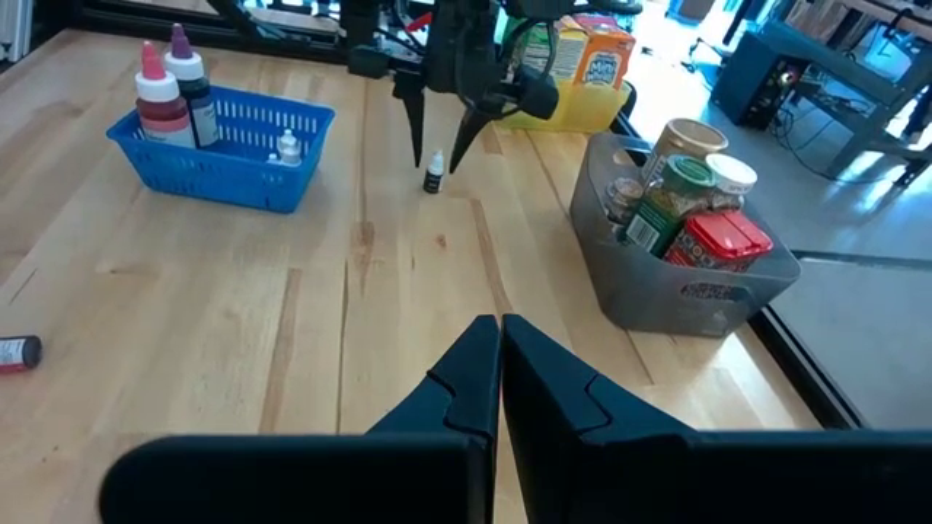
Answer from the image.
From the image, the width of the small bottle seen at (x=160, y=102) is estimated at 32 mm.
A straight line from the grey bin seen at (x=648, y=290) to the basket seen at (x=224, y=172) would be 349 mm long.
